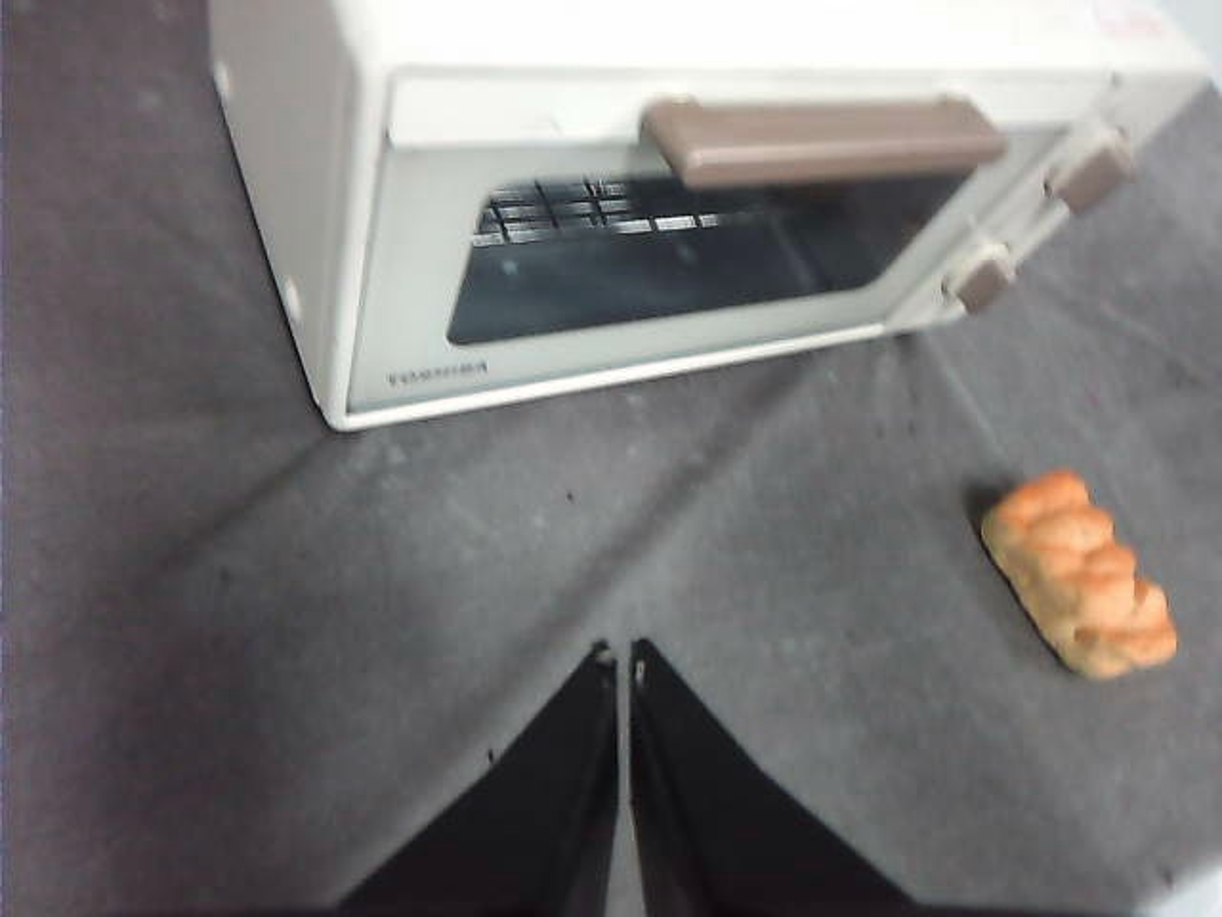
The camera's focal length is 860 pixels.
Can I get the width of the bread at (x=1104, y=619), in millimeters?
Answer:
Looks like 57 millimeters.
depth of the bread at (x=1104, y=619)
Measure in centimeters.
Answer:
About 41.8 centimeters.
